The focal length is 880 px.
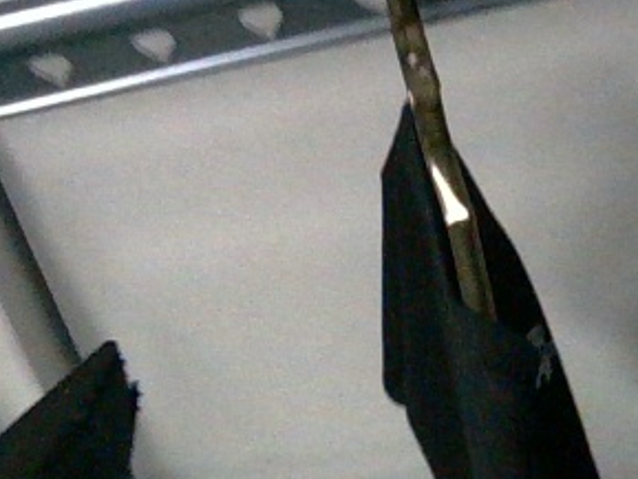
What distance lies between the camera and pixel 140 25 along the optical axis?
35.0 centimetres

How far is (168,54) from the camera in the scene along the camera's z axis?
0.369 meters

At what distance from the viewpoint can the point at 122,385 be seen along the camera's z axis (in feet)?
0.329

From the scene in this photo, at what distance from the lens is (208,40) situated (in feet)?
1.195

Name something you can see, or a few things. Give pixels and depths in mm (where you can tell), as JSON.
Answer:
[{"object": "heart-punched rail", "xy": [301, 7], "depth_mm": 352}, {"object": "hanging shirt", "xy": [511, 471]}, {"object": "hook", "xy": [416, 62]}]

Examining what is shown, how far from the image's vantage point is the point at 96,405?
0.090 meters

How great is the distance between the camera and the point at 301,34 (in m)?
0.357
